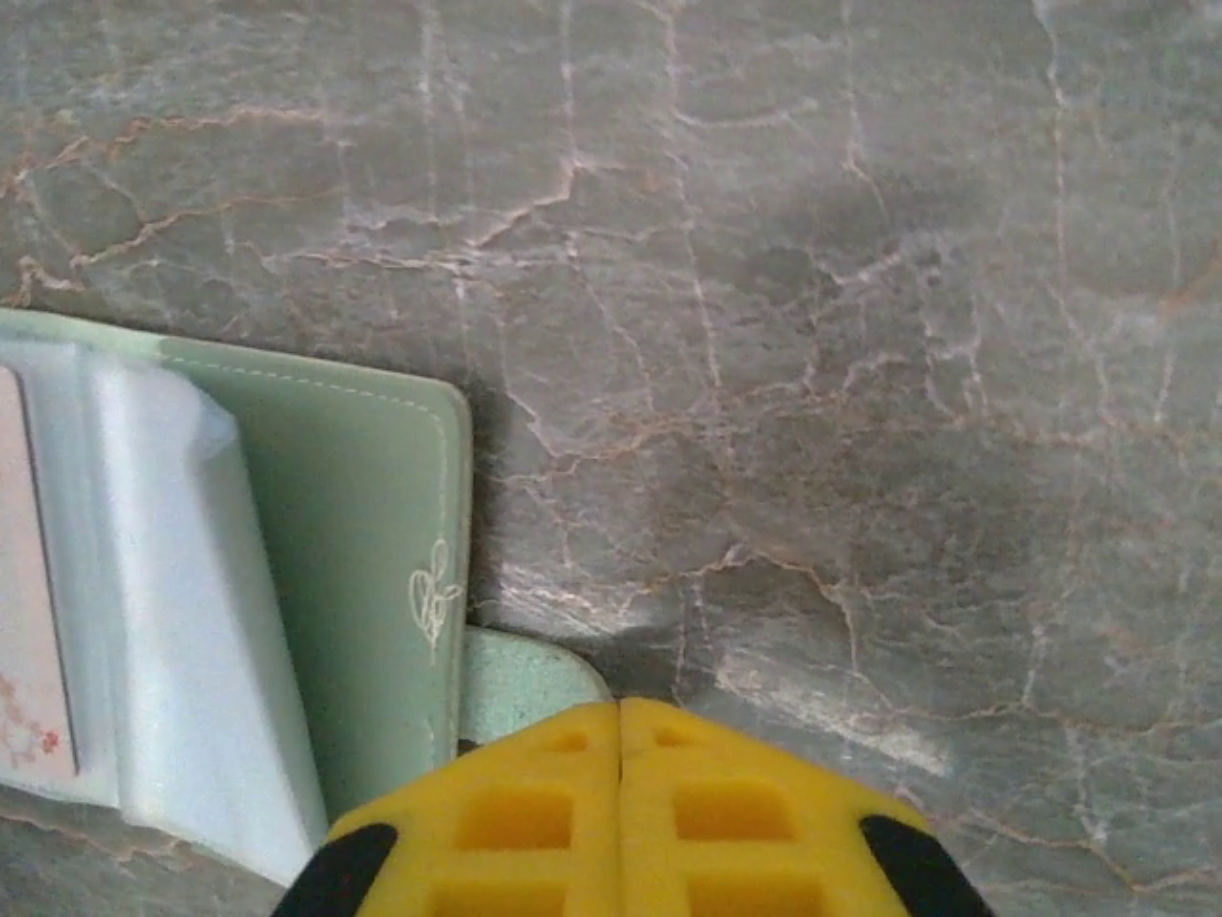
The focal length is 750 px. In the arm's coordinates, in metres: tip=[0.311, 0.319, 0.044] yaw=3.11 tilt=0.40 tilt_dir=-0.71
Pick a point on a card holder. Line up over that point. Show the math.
Card holder: at (363, 507)
Spot straight below the gripper: (670, 647)
Offset right in the picture: about -0.050 m
Offset up in the picture: about 0.020 m
Picture right, in the arm's axes = (cos(yaw), sin(yaw)) = (cos(3.11), sin(3.11)) = (-1.000, 0.032)
Picture up, in the arm's axes = (-sin(yaw), cos(yaw)) = (-0.032, -1.000)
Move = offset right * picture right + offset up * picture up = -0.050 * (-1.000, 0.032) + 0.020 * (-0.032, -1.000) = (0.049, -0.022) m
New position = tip + move = (0.311, 0.319) + (0.049, -0.022) = (0.360, 0.297) m
Distance to move = sqrt(0.049^2 + (-0.022)^2) = 0.054 m
Lined up before the move (within 0.02 m)? 0.054 >= 0.02, so no
